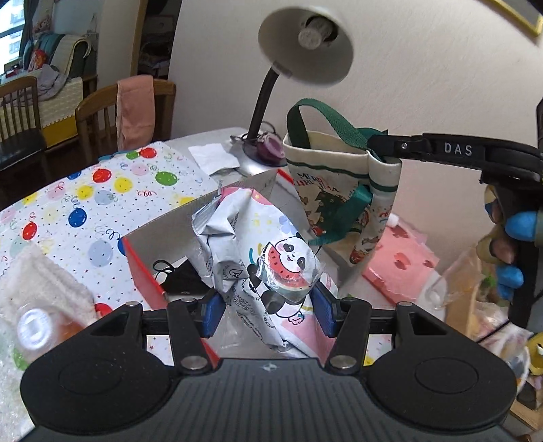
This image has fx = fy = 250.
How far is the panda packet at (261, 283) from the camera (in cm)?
13.0
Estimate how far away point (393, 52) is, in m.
0.421
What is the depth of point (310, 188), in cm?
23.6
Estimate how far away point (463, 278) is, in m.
0.370
